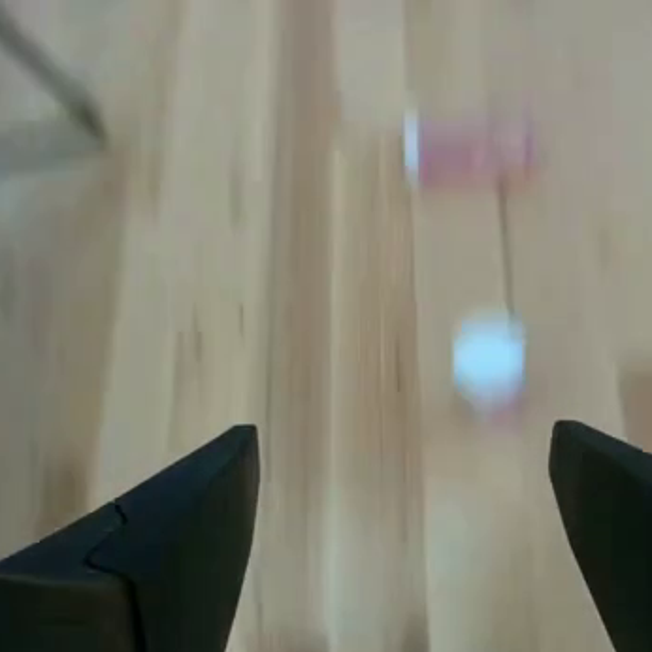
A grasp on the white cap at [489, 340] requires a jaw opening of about 2.6 cm.
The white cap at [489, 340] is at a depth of 22.8 cm.
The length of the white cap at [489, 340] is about 4.8 cm.
